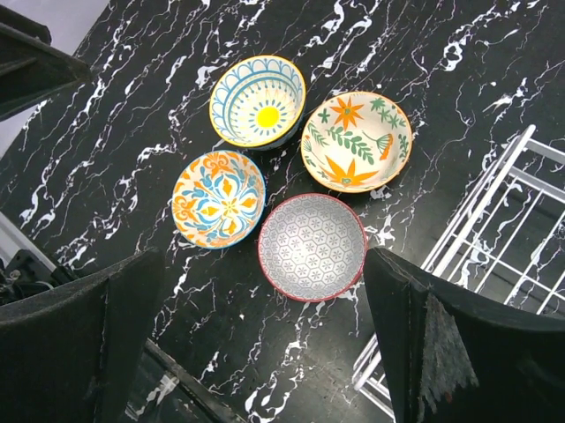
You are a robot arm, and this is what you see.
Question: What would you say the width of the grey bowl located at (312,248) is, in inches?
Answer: I'd put it at 4.6 inches.

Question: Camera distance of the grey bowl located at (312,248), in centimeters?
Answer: Roughly 40.7 centimeters.

